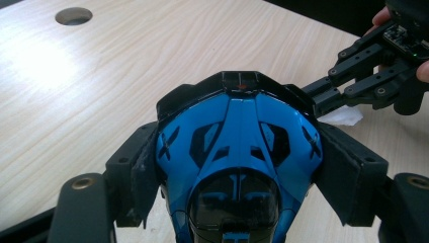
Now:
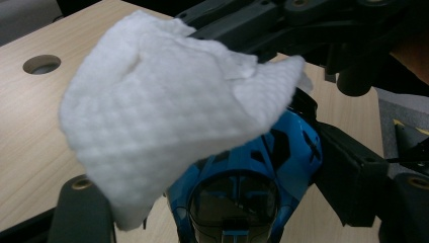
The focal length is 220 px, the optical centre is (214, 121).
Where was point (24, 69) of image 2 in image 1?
[57, 19]
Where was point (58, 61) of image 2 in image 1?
[89, 15]
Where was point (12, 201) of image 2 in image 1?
[41, 145]
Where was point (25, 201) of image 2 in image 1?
[54, 147]
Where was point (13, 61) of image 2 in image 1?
[47, 10]
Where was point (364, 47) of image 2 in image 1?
moved
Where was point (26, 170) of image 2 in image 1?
[55, 117]
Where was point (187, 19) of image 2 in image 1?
moved
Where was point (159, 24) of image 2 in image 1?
moved
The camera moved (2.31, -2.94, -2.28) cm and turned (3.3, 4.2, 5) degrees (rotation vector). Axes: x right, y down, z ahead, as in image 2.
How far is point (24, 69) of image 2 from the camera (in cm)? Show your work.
Same point in image 1: (57, 19)
Lens distortion: small
Corrected for the turn = (57, 19) rotated by (-3.3, -4.2, -5) degrees = (27, 44)
Disparity in y = 44 - 69 = -25 px
Pixels from centre = 44 - 121 = -77 px
Depth = (focal length * move down - pixels from centre * move ahead) / disparity = (220 * (-2.94) - (-77) * (-2.28)) / (-25) = (-646.8 - 175.56) / (-25) = -822.36 / (-25) = 32.9 cm
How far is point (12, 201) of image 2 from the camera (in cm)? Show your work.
Same point in image 1: (41, 145)
Lens distortion: small
Corrected for the turn = (41, 145) rotated by (-3.3, -4.2, -5) degrees = (15, 177)
Disparity in y = 177 - 201 = -24 px
Pixels from centre = 177 - 121 = 56 px
Depth = (focal length * move down - pixels from centre * move ahead) / disparity = (220 * (-2.94) - 56 * (-2.28)) / (-24) = (-646.8 - (-127.68)) / (-24) = -519.12 / (-24) = 21.6 cm
